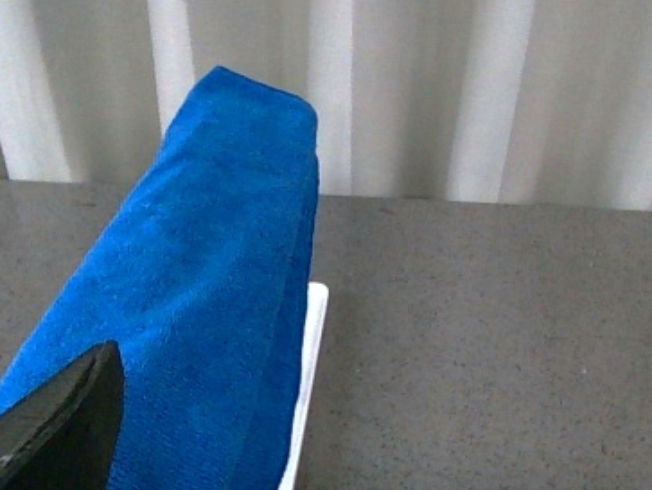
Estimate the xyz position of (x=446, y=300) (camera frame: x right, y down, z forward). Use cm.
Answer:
(9.7, 4.4, 57.5)

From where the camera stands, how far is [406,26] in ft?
2.028

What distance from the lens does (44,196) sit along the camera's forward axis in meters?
0.699

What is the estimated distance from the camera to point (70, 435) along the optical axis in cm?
8.5

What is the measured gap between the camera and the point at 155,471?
0.869ft

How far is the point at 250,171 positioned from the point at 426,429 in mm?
198

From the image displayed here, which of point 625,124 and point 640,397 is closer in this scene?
point 640,397

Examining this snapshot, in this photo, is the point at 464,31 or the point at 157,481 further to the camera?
the point at 464,31

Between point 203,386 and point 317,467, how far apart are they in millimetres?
161

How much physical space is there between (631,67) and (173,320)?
52.5 centimetres

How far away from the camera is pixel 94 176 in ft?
2.416

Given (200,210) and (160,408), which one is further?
(200,210)

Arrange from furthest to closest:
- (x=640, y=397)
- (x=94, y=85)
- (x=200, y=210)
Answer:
(x=94, y=85), (x=640, y=397), (x=200, y=210)

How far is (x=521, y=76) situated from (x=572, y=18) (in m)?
0.065

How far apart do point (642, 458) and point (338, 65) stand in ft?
1.284

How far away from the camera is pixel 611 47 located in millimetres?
644

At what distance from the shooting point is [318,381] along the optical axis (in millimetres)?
494

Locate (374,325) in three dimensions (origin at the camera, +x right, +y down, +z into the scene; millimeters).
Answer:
(37, 61, 546)

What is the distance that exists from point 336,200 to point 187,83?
0.183 m

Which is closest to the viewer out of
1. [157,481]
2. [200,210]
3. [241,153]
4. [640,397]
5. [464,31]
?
[157,481]

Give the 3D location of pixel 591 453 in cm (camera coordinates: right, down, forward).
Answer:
(16.6, 13.0, 44.7)

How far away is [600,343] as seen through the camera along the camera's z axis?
1.760 ft

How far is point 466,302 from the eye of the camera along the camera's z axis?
57.4 centimetres
